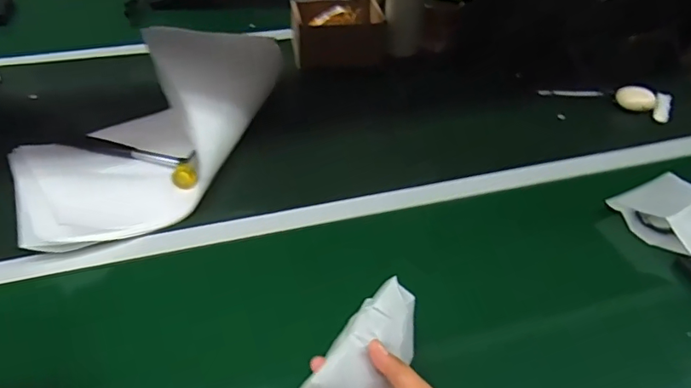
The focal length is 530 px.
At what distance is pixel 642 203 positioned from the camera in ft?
2.224

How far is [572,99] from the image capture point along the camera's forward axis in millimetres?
906

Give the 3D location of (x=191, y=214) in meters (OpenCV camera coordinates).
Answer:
(-0.191, 0.026, 0.637)

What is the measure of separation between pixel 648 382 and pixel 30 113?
2.964ft

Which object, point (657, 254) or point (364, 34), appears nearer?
point (657, 254)

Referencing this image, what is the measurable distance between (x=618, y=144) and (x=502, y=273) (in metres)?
0.330

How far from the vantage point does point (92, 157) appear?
678 mm

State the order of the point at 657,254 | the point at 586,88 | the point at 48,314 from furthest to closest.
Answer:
the point at 586,88 > the point at 657,254 > the point at 48,314

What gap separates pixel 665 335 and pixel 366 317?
1.258 ft

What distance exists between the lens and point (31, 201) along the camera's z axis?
23.71 inches

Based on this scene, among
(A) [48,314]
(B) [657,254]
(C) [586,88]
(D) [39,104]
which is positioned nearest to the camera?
(A) [48,314]

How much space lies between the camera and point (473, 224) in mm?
799

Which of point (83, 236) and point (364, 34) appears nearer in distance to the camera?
point (83, 236)

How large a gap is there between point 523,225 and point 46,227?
24.14 inches

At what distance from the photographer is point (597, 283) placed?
681mm

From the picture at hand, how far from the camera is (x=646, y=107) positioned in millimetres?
869

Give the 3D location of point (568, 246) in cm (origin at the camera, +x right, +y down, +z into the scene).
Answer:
(29.4, 7.0, 71.9)

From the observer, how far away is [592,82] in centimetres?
88.6

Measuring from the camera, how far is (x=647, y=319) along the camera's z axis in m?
0.627

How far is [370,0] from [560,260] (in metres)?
0.574

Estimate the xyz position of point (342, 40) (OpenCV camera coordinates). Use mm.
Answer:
(-7, -277, 953)

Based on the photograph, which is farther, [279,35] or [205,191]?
[279,35]

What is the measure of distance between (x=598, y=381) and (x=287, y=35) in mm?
771
